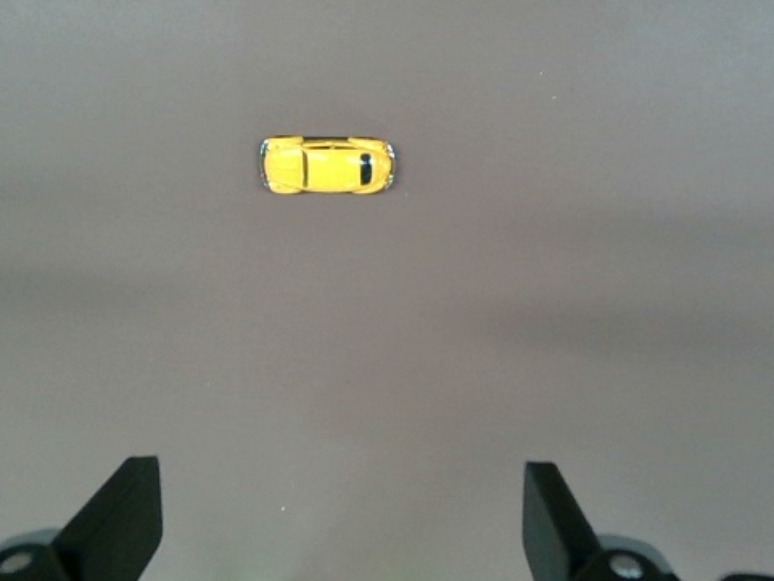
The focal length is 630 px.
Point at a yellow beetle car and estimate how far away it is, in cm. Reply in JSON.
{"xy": [296, 164], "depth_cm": 50.9}
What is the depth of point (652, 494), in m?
0.63
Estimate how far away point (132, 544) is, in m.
0.14
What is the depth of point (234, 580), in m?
0.66
